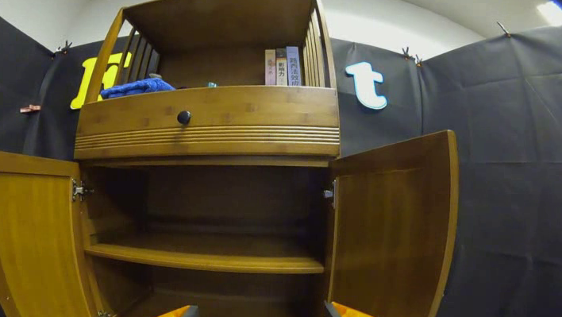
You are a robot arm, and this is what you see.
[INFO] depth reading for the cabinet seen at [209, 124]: 46.7 cm
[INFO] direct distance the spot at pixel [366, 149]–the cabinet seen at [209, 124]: 84.4 cm
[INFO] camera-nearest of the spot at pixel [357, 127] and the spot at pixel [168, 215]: the spot at pixel [168, 215]
